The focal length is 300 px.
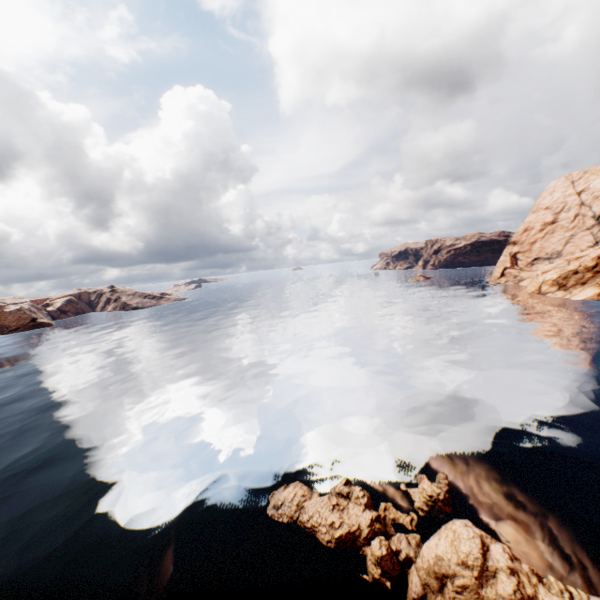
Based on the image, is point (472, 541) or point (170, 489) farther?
point (170, 489)

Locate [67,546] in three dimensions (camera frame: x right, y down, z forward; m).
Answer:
(-11.58, 12.29, 14.98)

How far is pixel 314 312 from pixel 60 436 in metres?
51.3

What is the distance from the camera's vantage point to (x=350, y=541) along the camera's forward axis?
43.3 ft

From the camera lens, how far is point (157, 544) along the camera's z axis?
14.5 metres

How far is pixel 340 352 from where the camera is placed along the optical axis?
3956 centimetres

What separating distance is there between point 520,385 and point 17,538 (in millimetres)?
35608

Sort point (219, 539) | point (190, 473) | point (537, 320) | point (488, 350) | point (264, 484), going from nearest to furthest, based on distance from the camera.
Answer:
1. point (219, 539)
2. point (264, 484)
3. point (190, 473)
4. point (488, 350)
5. point (537, 320)

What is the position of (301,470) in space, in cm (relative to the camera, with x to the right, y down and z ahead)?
(9, 1045, 1842)

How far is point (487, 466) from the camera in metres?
17.1

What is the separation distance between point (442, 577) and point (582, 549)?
21.7 ft

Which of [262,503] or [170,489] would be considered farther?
[170,489]

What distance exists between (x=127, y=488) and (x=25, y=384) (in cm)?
3513

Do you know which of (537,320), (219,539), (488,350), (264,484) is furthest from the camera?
(537,320)

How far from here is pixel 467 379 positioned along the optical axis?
91.9ft

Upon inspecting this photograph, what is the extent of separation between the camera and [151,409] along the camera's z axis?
95.9 ft

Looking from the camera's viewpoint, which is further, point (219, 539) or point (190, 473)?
point (190, 473)

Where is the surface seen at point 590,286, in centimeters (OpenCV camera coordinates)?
(5202, -244, 5378)

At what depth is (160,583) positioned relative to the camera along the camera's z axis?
1263 centimetres

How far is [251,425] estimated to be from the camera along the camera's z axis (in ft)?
79.6

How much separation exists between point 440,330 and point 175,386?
36.9m

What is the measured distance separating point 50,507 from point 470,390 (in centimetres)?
3082

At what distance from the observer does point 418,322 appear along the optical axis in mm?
51000
